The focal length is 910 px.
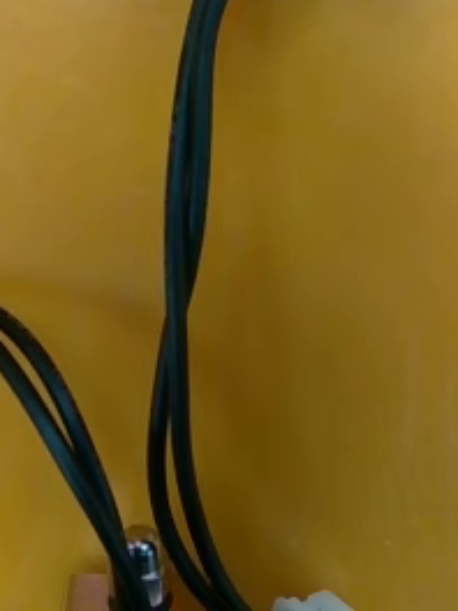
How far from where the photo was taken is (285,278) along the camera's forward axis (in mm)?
83

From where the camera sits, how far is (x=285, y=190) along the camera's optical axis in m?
0.080

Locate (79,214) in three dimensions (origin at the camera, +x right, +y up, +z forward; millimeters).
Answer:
(-13, 8, 81)

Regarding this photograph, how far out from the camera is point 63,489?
90 millimetres

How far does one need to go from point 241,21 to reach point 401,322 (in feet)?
0.100

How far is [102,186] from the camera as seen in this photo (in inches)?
3.15

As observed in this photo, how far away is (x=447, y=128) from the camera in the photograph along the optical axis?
0.080 meters

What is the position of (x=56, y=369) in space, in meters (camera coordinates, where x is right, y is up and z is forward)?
(-0.016, -0.006, 0.085)

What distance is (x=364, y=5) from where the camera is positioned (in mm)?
76

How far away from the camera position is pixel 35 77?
3.04 inches

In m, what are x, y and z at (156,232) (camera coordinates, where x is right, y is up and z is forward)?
(-0.007, 0.007, 0.082)

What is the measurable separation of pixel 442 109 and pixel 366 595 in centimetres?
4.9

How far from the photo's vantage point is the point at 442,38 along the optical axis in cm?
7.7

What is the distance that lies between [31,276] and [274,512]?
0.033m

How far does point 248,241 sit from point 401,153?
1.5cm

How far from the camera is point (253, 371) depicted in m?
0.086

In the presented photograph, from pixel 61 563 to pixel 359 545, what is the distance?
0.031 meters
